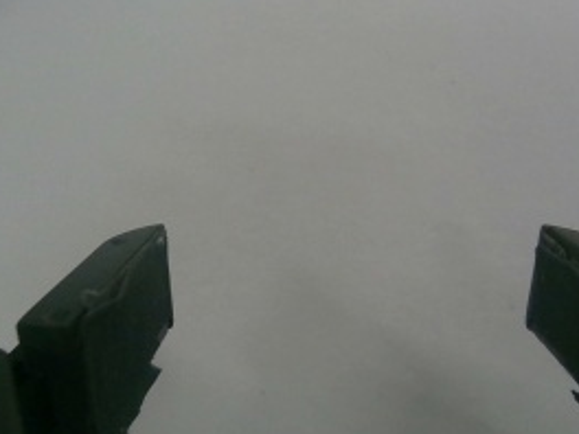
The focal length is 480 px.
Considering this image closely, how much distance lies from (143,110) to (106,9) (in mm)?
64

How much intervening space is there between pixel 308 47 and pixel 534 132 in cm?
9.5

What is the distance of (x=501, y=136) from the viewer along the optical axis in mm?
175

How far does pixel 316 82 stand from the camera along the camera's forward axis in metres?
0.187

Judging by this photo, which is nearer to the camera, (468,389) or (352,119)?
(468,389)

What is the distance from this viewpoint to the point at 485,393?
126 millimetres

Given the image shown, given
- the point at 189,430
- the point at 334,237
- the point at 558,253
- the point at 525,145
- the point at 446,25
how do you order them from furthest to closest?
1. the point at 446,25
2. the point at 525,145
3. the point at 334,237
4. the point at 189,430
5. the point at 558,253

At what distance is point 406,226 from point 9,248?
0.401 feet

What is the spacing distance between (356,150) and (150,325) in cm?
10.4

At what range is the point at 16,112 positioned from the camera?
0.175 m

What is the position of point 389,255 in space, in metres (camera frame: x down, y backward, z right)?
(0.012, -0.147, 0.031)

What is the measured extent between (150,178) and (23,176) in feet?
0.136

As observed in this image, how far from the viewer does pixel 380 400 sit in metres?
0.125

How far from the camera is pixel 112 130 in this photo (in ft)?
0.562

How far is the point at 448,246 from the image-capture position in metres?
0.150

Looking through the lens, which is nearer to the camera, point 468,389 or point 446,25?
point 468,389

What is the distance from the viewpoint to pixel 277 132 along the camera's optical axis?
0.172 meters

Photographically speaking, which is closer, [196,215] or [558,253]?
[558,253]

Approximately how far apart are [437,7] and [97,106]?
0.504 feet

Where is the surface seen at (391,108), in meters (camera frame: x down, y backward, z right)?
(-0.041, -0.181, 0.039)

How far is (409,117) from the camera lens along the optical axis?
0.585ft

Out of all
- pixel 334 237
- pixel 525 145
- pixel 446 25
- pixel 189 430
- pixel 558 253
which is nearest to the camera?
pixel 558 253

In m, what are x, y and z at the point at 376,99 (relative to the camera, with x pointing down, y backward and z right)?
(-0.045, -0.183, 0.034)
